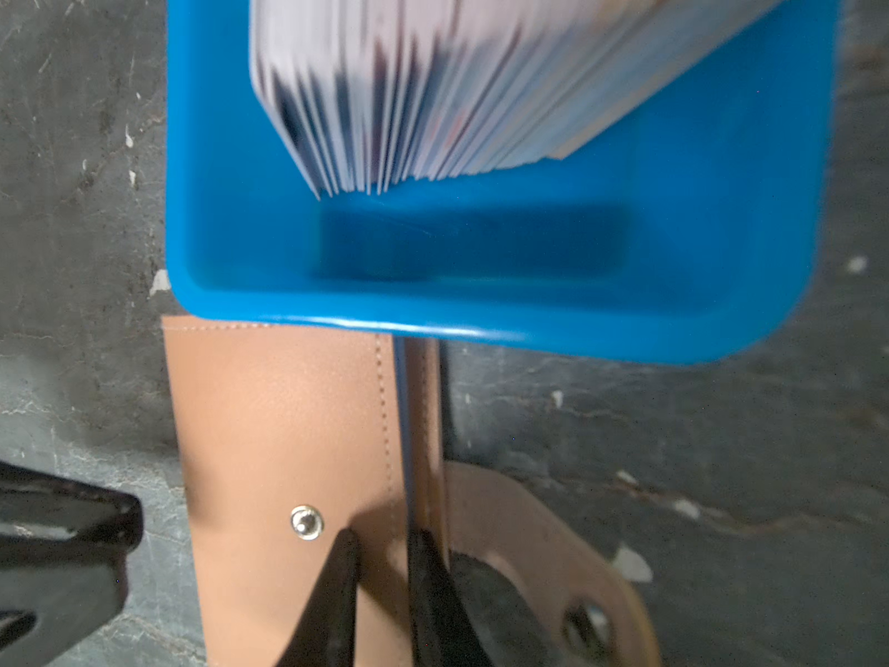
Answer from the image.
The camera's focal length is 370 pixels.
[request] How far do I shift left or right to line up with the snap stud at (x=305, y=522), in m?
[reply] Left: 0.023 m
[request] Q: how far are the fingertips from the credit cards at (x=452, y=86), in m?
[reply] Approximately 0.094 m
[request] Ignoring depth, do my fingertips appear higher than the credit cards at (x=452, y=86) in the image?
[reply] No
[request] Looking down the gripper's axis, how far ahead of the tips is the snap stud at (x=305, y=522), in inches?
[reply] Approximately 0.2 in
